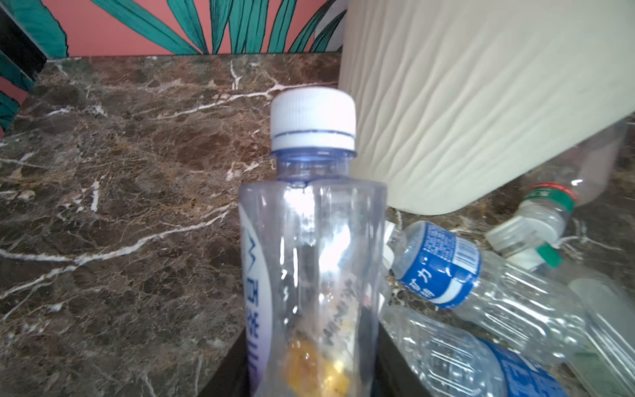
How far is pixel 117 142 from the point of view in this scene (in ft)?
0.949

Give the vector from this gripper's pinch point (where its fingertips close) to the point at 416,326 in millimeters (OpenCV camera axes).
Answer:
(78, 42, 70)

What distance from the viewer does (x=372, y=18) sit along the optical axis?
6.04 inches

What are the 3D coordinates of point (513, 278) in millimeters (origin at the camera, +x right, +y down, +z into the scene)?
(156, 63, 171)

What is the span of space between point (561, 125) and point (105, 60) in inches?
21.93

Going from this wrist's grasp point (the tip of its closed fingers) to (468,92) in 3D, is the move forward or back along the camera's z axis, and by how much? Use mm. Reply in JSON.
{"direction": "forward", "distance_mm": 40}

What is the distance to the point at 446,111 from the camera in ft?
0.490

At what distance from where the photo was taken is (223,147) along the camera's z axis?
0.298m

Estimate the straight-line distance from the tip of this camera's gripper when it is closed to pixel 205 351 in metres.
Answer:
0.158

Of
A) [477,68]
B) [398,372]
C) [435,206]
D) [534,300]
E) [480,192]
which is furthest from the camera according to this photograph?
[435,206]

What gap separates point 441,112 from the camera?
0.497 feet

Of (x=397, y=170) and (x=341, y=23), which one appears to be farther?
(x=341, y=23)

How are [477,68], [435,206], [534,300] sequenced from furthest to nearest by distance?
[435,206] > [534,300] > [477,68]

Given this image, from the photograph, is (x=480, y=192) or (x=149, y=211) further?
(x=149, y=211)

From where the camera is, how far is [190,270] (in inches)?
8.86

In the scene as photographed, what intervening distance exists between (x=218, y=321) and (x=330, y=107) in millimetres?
216

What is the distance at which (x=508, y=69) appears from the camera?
116 millimetres

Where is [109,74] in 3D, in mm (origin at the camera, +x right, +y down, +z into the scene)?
(-313, -169, 345)

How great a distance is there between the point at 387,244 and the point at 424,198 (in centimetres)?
6.8

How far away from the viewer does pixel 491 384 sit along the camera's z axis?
0.486 ft

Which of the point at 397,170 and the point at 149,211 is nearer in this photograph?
the point at 397,170

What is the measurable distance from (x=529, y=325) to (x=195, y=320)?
271mm

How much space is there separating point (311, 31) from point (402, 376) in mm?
487

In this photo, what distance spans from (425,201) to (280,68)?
1.002 ft

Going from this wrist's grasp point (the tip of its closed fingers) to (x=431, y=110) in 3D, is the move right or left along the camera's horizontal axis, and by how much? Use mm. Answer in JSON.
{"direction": "right", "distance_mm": 84}

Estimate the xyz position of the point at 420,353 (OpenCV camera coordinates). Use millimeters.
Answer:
(76, 106, 156)

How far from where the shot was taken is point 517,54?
0.110 m
